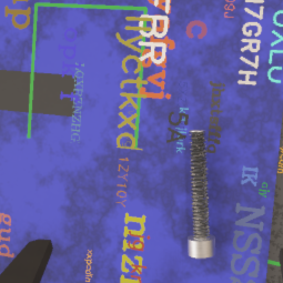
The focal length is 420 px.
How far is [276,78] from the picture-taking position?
0.717 ft

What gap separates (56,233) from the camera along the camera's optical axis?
0.27 m

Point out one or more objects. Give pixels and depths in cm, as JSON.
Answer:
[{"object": "bolt", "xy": [200, 194], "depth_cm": 22.5}]

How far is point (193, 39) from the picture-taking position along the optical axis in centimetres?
23.2

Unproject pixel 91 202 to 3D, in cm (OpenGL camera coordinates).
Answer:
(-3.0, -3.7, -25.8)

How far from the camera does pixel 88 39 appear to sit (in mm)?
252

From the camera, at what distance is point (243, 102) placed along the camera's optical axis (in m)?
0.23

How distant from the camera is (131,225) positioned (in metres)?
0.25

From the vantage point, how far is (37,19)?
0.857 feet

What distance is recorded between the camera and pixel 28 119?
26.7cm

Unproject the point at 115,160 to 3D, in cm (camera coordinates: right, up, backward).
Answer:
(-1.5, -1.1, -25.1)
